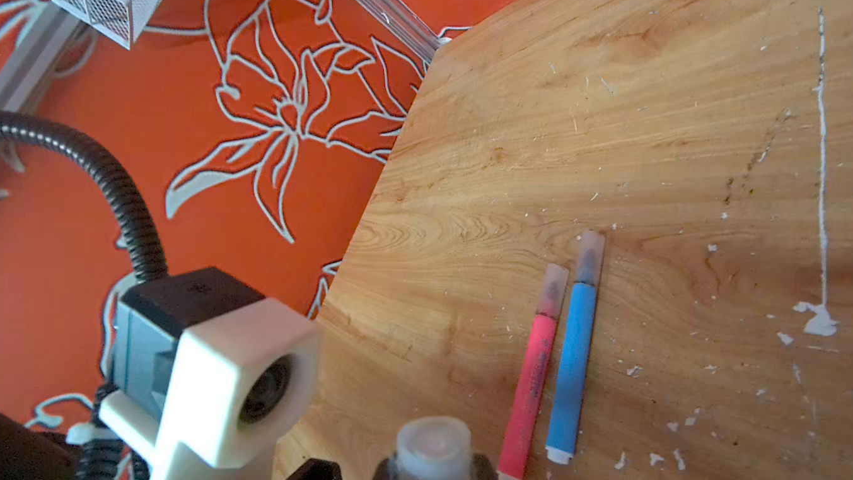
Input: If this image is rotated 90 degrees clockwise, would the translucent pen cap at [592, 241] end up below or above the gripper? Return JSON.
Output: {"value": "below"}
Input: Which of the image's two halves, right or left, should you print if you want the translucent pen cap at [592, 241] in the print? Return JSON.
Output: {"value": "right"}
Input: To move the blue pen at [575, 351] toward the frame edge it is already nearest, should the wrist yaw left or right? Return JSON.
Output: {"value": "left"}
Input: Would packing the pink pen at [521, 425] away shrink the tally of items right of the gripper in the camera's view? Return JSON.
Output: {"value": "yes"}
